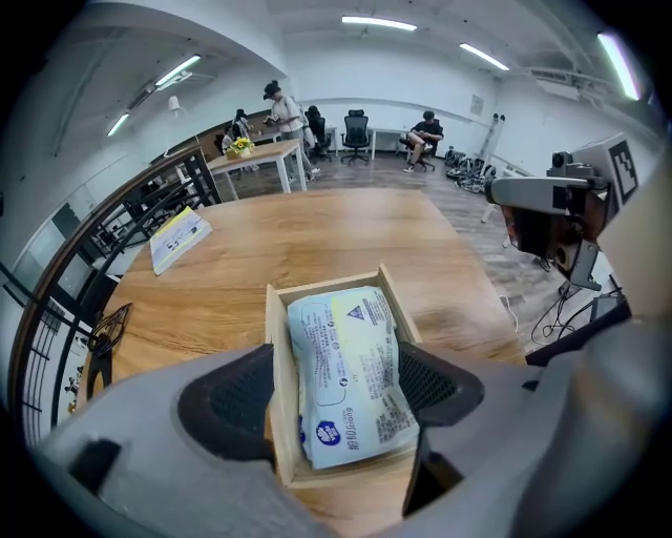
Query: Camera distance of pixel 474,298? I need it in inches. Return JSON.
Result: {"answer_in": 8.4}
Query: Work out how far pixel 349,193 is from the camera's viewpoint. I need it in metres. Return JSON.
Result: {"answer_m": 0.444}
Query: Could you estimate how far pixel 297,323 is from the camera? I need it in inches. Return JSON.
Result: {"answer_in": 5.4}
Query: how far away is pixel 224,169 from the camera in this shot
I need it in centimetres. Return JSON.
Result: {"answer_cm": 114.2}
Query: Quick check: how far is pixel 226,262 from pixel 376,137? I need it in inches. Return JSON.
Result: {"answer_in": 192.8}
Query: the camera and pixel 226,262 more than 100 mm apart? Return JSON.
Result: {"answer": true}
